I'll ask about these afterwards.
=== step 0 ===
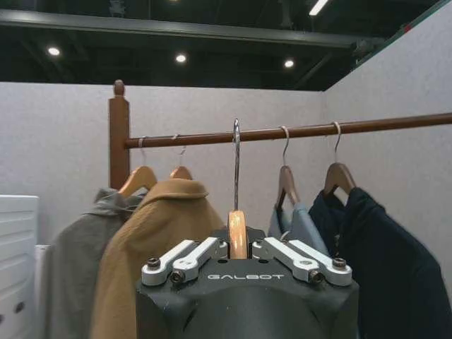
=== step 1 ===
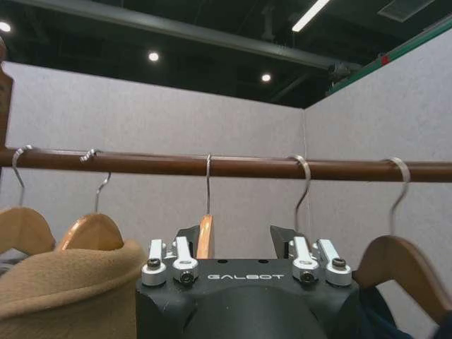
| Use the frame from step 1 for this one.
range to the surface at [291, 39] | 3.86 m. |
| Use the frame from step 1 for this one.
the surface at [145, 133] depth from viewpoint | 1.75 m. |
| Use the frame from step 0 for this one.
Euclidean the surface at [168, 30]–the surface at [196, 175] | 2.39 m. |
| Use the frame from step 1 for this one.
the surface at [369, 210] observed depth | 1.50 m. |
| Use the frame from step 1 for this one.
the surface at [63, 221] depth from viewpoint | 1.54 m. |
